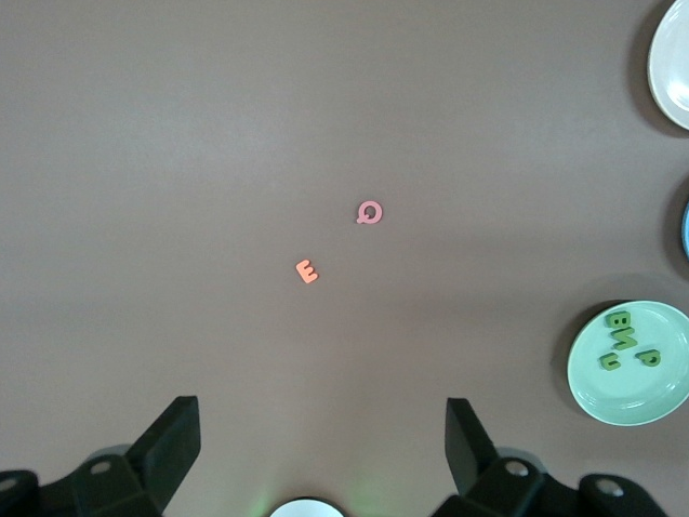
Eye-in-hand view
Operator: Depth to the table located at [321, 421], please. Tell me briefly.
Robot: Looking through the camera, the table located at [321, 421] is about 66.4 cm away.
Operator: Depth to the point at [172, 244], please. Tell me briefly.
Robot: Looking through the camera, the point at [172, 244] is about 61.6 cm away.
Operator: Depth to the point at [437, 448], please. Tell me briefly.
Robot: Looking through the camera, the point at [437, 448] is about 66.9 cm away.
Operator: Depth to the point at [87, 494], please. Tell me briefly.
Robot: Looking through the camera, the point at [87, 494] is about 9.4 cm away.
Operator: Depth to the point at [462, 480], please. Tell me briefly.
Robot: Looking through the camera, the point at [462, 480] is about 12.5 cm away.
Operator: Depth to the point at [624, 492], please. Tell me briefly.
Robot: Looking through the camera, the point at [624, 492] is about 9.2 cm away.
